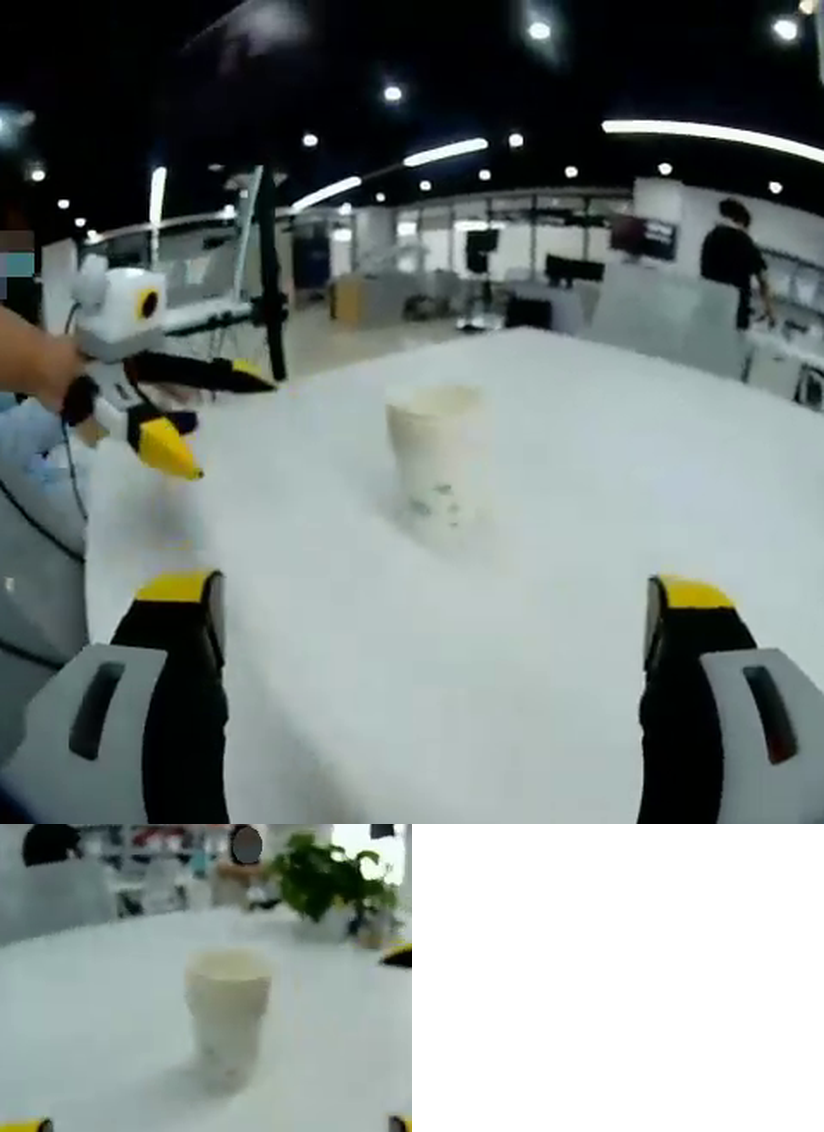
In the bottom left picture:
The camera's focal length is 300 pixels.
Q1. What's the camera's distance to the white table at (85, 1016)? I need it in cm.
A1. 39.3 centimeters.

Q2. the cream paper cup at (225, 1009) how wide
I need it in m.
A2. 0.056 meters.

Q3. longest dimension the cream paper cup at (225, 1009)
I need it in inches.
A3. 4.9 inches.

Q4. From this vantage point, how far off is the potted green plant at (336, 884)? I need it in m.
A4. 0.689 meters.

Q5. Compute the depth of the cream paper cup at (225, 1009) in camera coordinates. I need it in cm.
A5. 22.4 centimeters.

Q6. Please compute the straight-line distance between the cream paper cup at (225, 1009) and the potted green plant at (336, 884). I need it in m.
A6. 0.636 meters.

